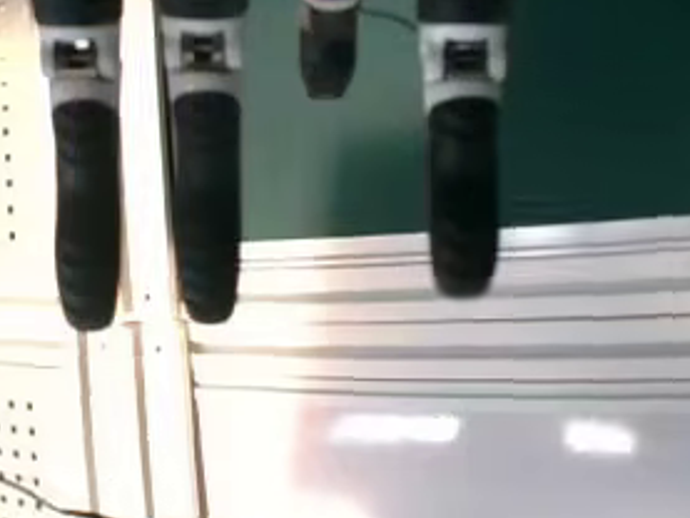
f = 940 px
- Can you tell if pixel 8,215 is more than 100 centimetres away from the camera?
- no
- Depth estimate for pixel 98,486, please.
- It's about 74 centimetres away.
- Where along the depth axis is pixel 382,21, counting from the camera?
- Maybe 63 centimetres.
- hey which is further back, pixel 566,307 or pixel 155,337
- Looks like pixel 155,337.
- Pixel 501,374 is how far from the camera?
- Its depth is about 62 centimetres.
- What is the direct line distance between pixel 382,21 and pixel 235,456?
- It's about 34 centimetres.
